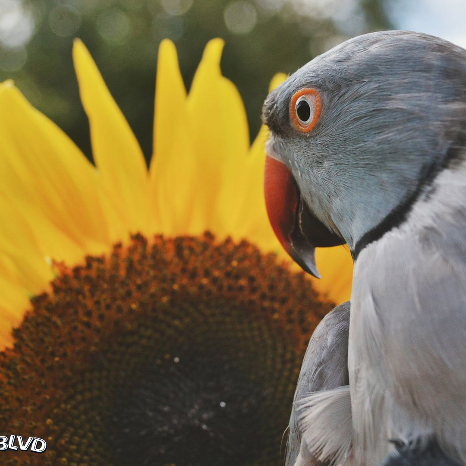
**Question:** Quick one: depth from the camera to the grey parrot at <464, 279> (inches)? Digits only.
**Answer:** 7.2

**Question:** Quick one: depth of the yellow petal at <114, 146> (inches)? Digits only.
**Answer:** 11.0

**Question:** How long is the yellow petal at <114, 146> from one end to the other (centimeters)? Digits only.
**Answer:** 6.9

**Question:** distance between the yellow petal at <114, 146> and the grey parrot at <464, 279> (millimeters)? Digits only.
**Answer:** 148

